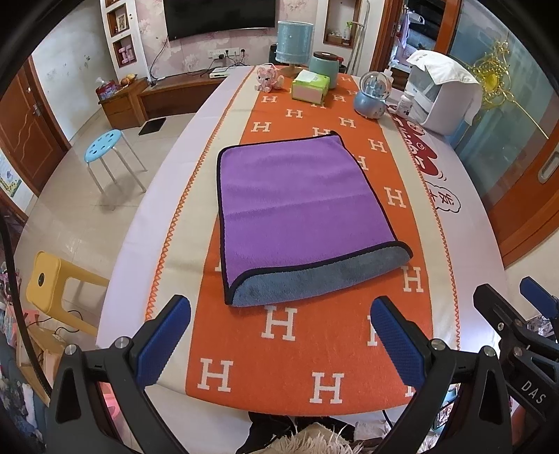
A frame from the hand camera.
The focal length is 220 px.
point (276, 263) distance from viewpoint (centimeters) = 31.0
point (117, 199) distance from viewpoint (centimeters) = 129.5
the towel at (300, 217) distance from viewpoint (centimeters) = 35.1
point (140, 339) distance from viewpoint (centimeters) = 6.7
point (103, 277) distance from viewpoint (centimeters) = 101.9
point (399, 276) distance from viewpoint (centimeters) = 30.8
